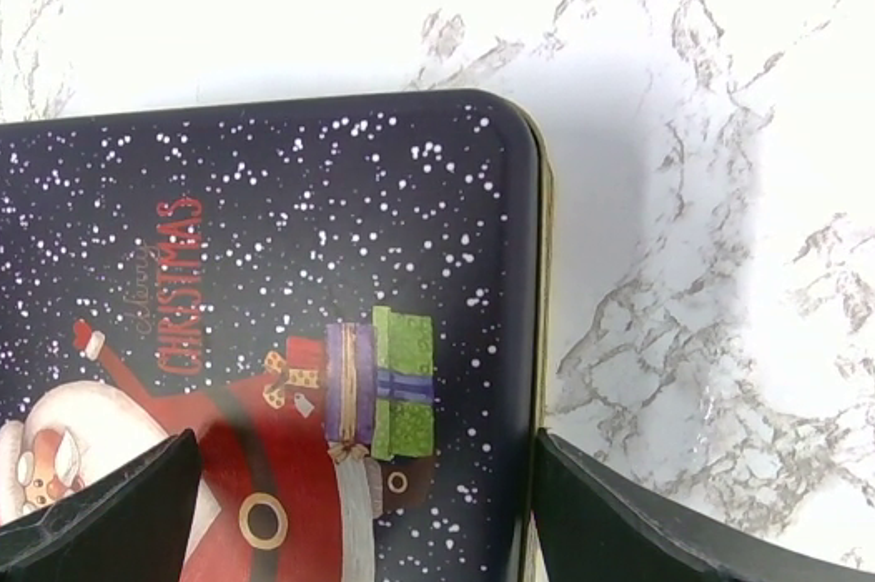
<question>Tell me how much farther the gripper must advance to line up with the lid located at [238, 260]. Reply in plain English.</question>
<answer>Measured along the approach axis, the fingertips are short of the lid located at [238, 260] by 3.0 cm.</answer>
<question>Is the lid located at [238, 260] left or right of the gripper, and by how much? Reply in plain English.</question>
<answer>The left-right offset of the lid located at [238, 260] with respect to the end effector is 2.6 cm to the left.</answer>
